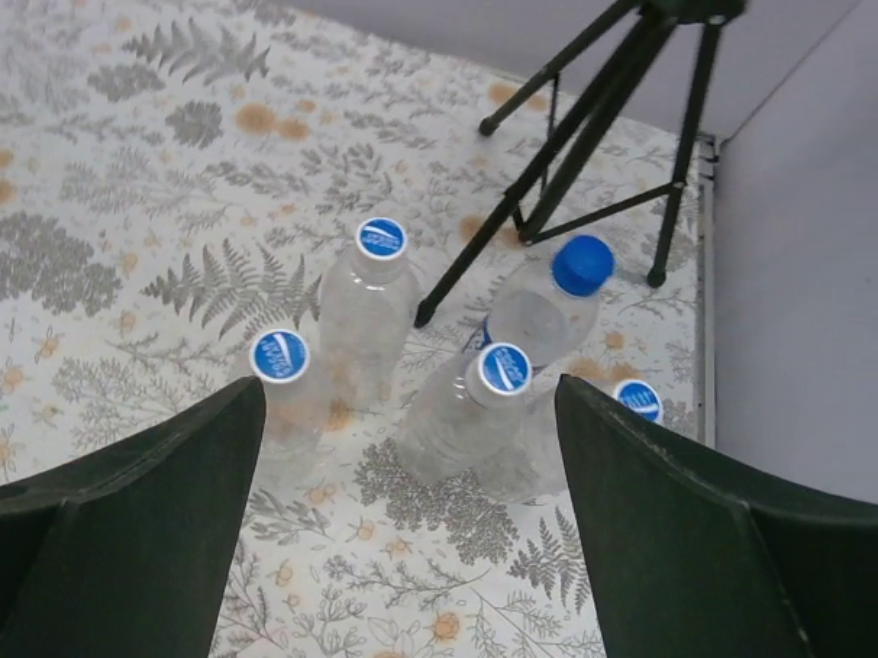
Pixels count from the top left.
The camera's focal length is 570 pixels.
what depth is the tripod at (603, 93) at
Give it in m. Answer: Depth: 0.364 m.
How far left or right of the fingertips is the tripod at (603, 93)? Give it in m. Answer: Maybe 0.122 m to the right.
